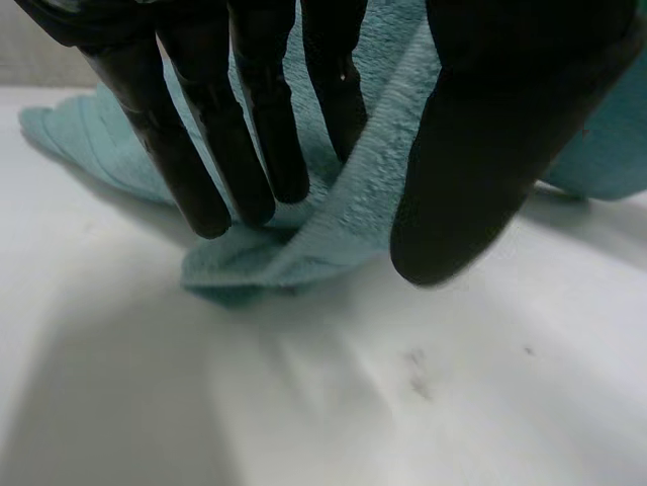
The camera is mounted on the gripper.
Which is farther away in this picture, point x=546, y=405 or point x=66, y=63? point x=66, y=63
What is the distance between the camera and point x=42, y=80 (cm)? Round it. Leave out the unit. 59
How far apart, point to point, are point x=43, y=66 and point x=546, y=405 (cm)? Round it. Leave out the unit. 75
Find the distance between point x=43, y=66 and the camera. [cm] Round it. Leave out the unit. 58
